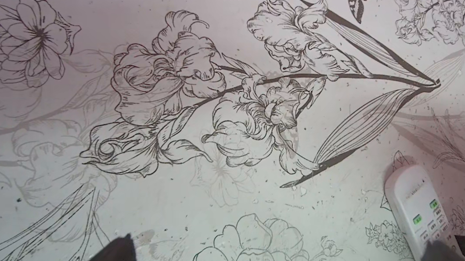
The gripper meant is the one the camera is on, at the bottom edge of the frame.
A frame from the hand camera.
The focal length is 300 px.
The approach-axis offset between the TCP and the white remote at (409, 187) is 17 cm.
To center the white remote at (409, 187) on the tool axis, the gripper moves 14 cm right and 14 cm down.
